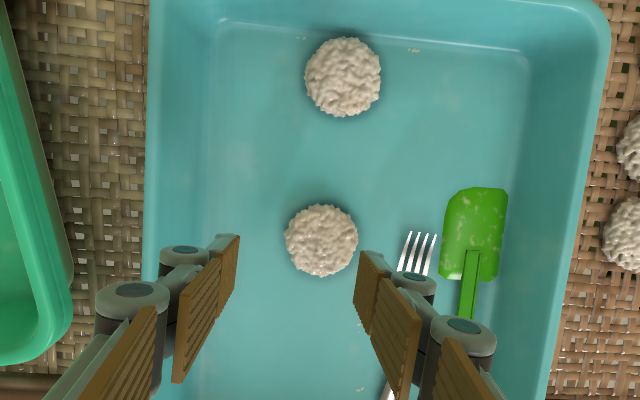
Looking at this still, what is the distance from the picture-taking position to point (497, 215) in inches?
11.08

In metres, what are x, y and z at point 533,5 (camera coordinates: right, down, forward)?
(0.129, -0.118, 0.227)

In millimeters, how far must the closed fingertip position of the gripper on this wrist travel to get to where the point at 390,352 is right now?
64

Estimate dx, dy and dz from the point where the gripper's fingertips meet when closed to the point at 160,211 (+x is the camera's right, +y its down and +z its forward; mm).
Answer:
(-89, -36, 41)

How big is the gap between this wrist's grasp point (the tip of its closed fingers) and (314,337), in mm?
115

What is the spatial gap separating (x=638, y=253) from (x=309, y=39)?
0.293 metres

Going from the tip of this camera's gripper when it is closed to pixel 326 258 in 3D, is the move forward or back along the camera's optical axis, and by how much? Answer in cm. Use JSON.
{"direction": "forward", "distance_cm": 7.6}

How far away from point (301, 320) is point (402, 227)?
0.105 m

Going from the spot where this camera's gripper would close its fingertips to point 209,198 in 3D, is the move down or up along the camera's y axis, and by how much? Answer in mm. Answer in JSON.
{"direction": "up", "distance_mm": 44}

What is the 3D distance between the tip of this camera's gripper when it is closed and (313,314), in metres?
0.103

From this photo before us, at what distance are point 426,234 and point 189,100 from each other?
18.9 centimetres

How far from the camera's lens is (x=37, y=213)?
0.220 meters

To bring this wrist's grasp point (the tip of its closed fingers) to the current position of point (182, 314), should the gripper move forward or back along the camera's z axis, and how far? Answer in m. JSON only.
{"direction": "back", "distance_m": 0.071}

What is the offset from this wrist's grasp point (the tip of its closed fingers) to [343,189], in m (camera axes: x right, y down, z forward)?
(0.029, -0.051, 0.081)

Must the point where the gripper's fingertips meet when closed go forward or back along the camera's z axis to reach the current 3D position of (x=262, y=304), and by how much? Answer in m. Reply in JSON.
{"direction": "forward", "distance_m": 0.090}

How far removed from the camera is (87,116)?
26.7 centimetres

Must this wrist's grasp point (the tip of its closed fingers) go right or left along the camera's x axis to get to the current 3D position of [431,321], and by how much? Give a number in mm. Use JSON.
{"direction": "right", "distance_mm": 50}

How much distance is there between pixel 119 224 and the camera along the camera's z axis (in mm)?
280

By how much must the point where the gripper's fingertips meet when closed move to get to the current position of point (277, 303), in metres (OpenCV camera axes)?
(-0.021, 0.035, 0.091)

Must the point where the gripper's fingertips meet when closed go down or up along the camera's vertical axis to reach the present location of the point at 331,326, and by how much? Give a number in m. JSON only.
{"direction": "down", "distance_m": 0.054}
